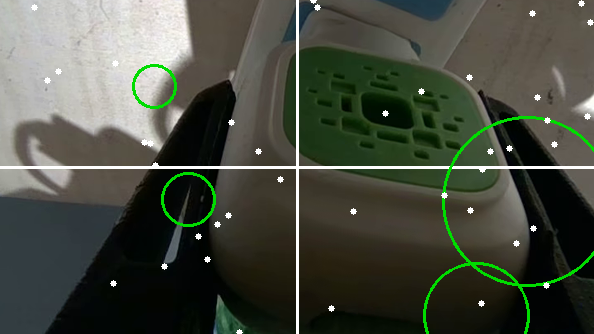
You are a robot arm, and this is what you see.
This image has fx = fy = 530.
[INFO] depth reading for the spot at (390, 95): 8.8 centimeters.
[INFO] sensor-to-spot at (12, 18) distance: 18.4 centimeters.
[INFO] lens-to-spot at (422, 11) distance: 12.2 centimeters.
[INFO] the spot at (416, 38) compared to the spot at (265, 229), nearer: The spot at (265, 229).
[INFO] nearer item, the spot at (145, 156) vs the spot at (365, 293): The spot at (365, 293).
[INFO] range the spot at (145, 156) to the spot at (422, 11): 14.5 centimeters.
